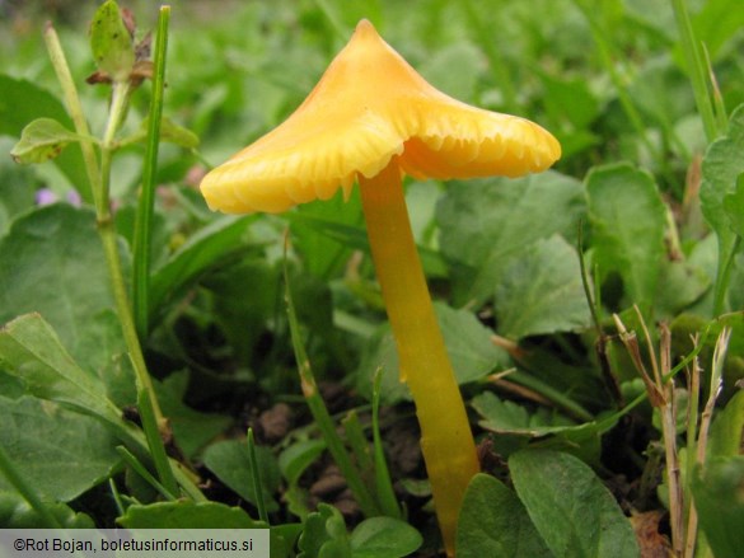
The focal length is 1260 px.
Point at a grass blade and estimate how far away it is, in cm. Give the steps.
Pixel: (148, 184)
Edge pixels: (140, 337), (163, 6)
Size in the image = √((163 − 140)² + (337 − 6)²) = 332 px
Real size ≈ 4.0 cm
Distance from the camera = focal length × real size / size in the image = 1260 × 4.0 / 332 = 15.2 cm
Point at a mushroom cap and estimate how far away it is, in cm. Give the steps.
Pixel: (372, 136)
Edge pixels: (204, 179), (550, 134)
Size in the image = √((550 − 204)² + (179 − 134)²) = 349 px
Real size ≈ 3.7 cm
Distance from the camera = focal length × real size / size in the image = 1260 × 3.7 / 349 = 13.4 cm
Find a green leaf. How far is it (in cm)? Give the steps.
Pixel: (627, 229)
Edge pixels: (614, 164), (645, 312)
Size in the image = √((645 − 614)² + (312 − 164)²) = 151 px
Real size ≈ 2.0 cm
Distance from the camera = focal length × real size / size in the image = 1260 × 2.0 / 151 = 16.7 cm
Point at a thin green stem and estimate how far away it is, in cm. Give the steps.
Pixel: (102, 197)
Edge pixels: (48, 26), (159, 422)
Size in the image = √((159 − 48)² + (422 − 26)²) = 411 px
Real size ≈ 5.0 cm
Distance from the camera = focal length × real size / size in the image = 1260 × 5.0 / 411 = 15.3 cm
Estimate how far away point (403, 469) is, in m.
0.15
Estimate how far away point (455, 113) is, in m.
0.13
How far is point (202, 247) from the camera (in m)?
0.16
